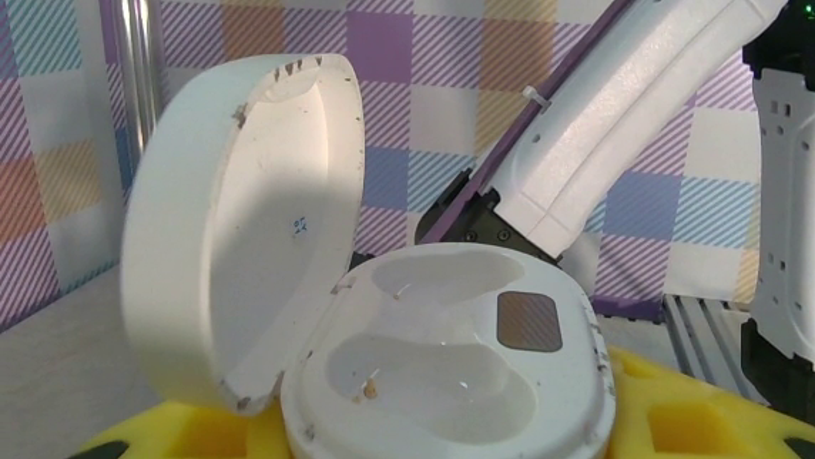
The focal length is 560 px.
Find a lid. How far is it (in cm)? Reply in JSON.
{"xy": [245, 200], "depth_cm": 6.7}
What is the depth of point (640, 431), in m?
0.062
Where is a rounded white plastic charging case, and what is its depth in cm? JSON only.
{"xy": [442, 371], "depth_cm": 6.3}
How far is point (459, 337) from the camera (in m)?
0.069
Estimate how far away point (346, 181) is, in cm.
9.3
